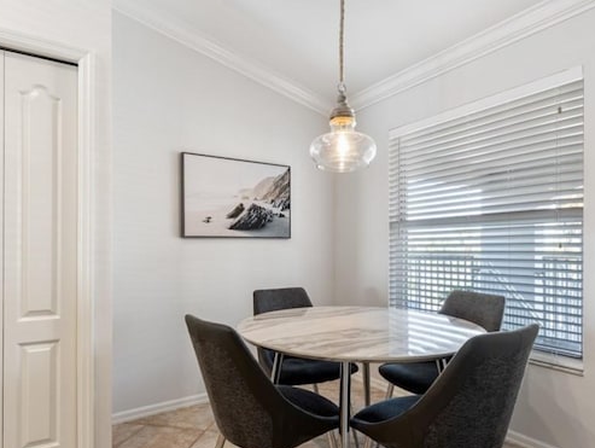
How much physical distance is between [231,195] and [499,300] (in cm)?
204

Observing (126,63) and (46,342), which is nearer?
(46,342)

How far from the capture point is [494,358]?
1266 mm

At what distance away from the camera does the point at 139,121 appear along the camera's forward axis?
112 inches

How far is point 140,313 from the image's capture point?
280cm

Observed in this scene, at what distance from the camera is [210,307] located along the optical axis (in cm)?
312

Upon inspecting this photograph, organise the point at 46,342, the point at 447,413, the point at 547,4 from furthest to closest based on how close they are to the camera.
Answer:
1. the point at 547,4
2. the point at 46,342
3. the point at 447,413

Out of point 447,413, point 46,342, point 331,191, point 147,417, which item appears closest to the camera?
point 447,413

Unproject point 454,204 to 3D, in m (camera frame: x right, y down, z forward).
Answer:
(1.15, -0.14, 2.94)

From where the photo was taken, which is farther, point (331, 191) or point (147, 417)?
point (331, 191)

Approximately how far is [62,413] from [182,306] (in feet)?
3.72

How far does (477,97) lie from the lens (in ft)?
9.12

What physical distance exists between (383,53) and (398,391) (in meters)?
2.66

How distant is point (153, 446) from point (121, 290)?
1.02 metres

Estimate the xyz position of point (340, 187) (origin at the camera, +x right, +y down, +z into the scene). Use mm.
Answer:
(424, -348, 3926)

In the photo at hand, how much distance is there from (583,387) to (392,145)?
214 cm

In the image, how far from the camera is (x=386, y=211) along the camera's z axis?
11.3ft

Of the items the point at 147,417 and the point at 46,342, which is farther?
the point at 147,417

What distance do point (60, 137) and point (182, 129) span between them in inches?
43.5

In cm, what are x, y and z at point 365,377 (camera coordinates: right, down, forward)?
(43, 98, 250)

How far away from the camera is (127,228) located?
109 inches

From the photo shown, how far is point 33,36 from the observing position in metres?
1.93

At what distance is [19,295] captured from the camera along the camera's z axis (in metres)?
1.89
